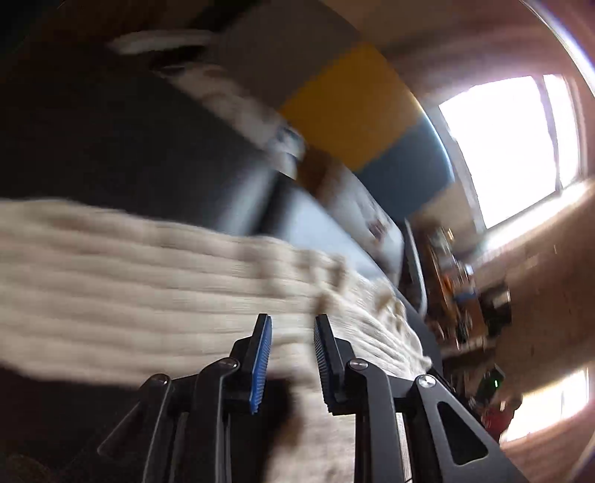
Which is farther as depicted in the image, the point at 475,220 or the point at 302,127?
the point at 475,220

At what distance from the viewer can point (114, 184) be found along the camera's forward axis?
15.2 centimetres

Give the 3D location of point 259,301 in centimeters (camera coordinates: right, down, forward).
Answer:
(-2.9, 4.1, 20.0)

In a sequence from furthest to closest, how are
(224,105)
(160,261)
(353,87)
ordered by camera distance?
(353,87) > (224,105) > (160,261)

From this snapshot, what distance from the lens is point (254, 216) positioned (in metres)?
0.269

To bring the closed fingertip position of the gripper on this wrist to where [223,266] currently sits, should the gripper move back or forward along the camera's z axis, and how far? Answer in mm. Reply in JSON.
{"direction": "forward", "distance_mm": 63}

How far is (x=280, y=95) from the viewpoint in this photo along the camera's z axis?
2.188ft

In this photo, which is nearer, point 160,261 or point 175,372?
point 175,372

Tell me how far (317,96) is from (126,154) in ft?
2.383

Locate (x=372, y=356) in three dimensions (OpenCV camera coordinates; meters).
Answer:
(0.109, 0.138, 0.279)

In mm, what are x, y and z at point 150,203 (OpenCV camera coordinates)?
(-130, -48, 175)

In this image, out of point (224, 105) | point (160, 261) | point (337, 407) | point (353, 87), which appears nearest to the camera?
point (337, 407)

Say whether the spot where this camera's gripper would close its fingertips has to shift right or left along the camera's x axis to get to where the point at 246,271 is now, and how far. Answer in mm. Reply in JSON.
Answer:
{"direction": "left", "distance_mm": 42}

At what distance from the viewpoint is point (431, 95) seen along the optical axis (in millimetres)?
674

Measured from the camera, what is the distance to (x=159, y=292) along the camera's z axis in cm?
14.9

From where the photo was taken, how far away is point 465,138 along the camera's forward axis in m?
0.934

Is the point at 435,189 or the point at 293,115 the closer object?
the point at 293,115

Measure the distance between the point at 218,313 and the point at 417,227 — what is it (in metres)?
1.520

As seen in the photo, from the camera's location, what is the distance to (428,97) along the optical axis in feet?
2.248

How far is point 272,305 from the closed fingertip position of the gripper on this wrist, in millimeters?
78

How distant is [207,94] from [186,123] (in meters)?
0.301

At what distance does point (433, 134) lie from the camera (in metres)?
0.722

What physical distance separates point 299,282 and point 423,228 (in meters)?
1.459

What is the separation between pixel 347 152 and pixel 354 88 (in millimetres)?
265

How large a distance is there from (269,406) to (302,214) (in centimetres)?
26.3

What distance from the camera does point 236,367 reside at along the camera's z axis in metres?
0.077

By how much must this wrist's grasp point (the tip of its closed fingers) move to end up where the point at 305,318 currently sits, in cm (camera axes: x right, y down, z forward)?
(1.4, 2.8, 9.1)
